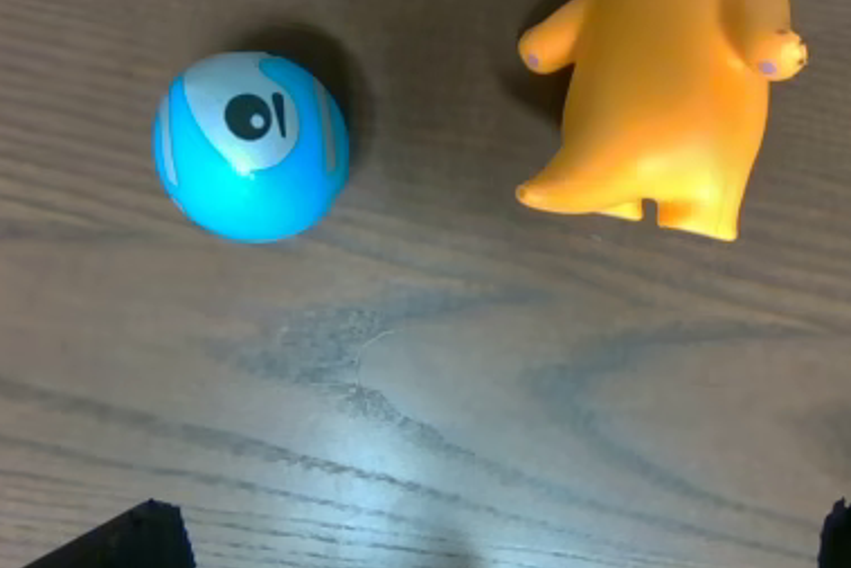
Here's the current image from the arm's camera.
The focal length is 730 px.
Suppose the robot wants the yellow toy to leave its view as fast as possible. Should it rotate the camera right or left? left
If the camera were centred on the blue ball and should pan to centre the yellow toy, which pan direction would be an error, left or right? left
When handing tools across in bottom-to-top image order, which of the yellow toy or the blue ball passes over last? the yellow toy
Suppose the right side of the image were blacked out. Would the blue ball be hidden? no
